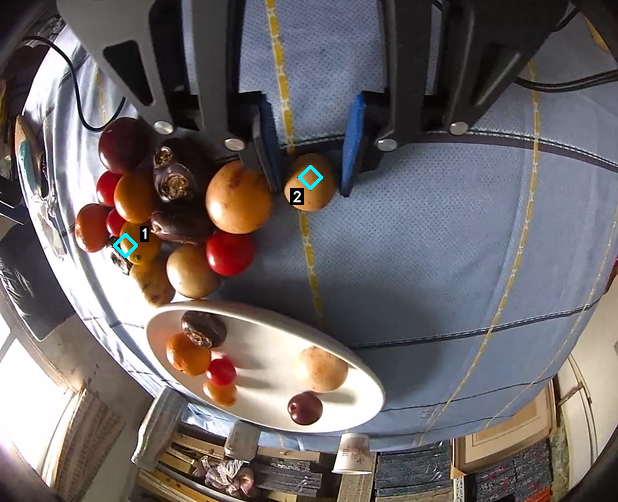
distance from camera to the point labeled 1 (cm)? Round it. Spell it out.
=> thirteen centimetres
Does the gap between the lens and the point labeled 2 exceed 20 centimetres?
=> no
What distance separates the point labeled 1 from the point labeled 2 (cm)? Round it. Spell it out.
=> fourteen centimetres
